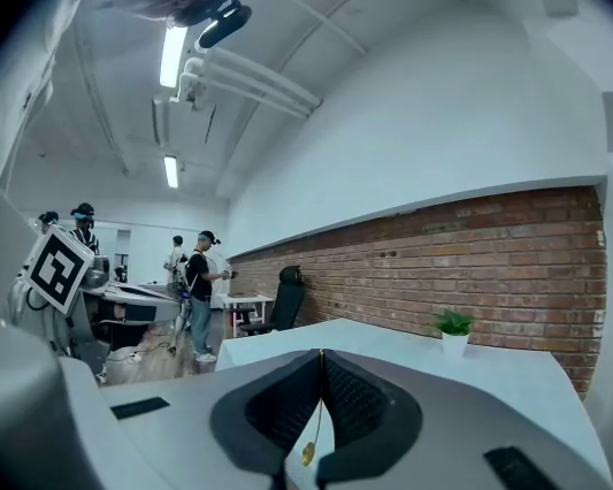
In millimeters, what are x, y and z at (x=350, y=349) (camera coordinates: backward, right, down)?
(-637, 177, 437)

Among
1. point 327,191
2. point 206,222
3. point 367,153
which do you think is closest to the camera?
point 367,153

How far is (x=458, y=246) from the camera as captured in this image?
640 mm

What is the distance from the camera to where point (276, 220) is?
1.96m

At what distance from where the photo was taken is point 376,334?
0.79 metres

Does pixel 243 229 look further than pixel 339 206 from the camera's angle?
Yes

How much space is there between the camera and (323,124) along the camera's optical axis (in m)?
1.48

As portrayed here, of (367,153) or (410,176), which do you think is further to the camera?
(367,153)

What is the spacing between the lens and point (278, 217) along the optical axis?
6.312 ft

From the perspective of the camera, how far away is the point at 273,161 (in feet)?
7.78

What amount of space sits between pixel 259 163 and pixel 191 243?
109.80 inches

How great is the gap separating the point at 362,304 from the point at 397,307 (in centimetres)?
24.5

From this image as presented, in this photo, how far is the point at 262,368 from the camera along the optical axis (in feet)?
0.26

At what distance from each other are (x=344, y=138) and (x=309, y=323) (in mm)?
1559

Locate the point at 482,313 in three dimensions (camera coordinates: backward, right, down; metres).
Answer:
(-0.494, 0.757, 0.283)

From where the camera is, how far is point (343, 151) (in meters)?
1.20

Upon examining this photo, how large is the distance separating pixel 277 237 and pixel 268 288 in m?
0.77

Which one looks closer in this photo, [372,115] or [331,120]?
[372,115]

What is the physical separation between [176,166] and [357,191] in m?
3.59

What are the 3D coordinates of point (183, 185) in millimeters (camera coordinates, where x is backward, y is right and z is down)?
(-4019, -3179, -1561)

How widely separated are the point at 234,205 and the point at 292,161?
9.461ft

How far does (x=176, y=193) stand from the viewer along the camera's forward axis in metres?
4.17

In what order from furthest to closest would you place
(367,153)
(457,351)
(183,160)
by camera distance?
(183,160)
(367,153)
(457,351)
